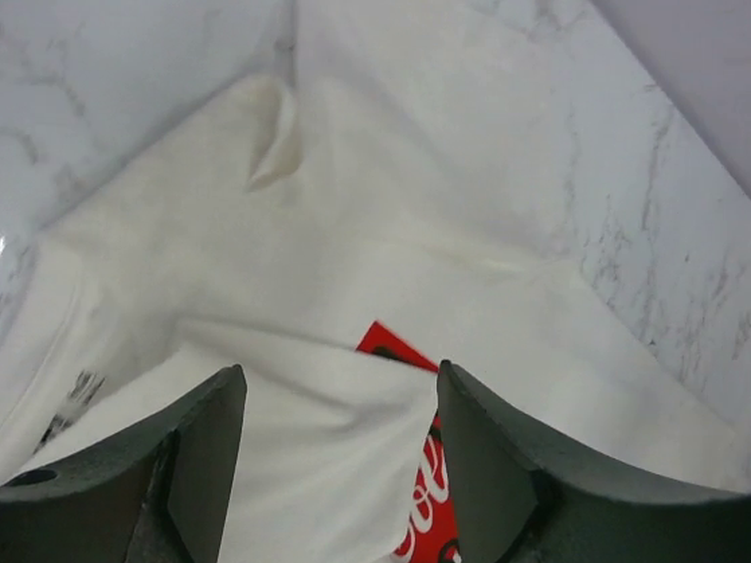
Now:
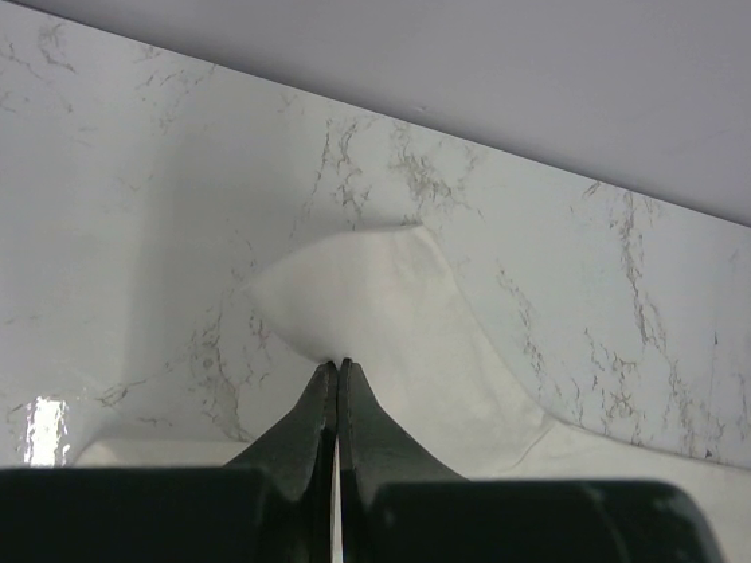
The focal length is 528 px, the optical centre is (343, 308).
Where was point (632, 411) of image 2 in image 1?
[616, 278]
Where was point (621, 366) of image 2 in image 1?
[621, 238]
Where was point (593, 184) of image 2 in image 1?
[652, 84]
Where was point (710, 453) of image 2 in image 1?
[653, 342]
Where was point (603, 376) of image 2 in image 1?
[608, 240]
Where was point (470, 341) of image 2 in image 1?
[533, 155]
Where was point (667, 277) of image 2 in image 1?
[673, 188]
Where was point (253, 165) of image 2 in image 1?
out of view
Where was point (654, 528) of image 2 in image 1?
on the gripper
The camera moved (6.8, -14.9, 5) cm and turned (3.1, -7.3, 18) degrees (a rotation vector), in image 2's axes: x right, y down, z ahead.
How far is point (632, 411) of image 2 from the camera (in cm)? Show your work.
In image 1: (616, 278)
Lens distortion: small
Corrected for the turn = (616, 278) rotated by (-3.1, 7.3, -18) degrees = (684, 205)
Disparity in y = 205 - 411 = -206 px
Pixels from centre = 205 - 308 = -103 px
Depth = (focal length × move down - pixels from centre × move ahead) / disparity = (528 × (-14.9) - (-103) × 5) / (-206) = (-7867.2 - (-515)) / (-206) = -7352.2 / (-206) = 35.7 cm
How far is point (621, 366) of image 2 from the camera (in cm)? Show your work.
In image 1: (621, 238)
Lens distortion: small
Corrected for the turn = (621, 238) rotated by (-3.1, 7.3, -18) degrees = (675, 164)
Disparity in y = 164 - 366 = -202 px
Pixels from centre = 164 - 308 = -144 px
Depth = (focal length × move down - pixels from centre × move ahead) / disparity = (528 × (-14.9) - (-144) × 5) / (-202) = (-7867.2 - (-720)) / (-202) = -7147.2 / (-202) = 35.4 cm
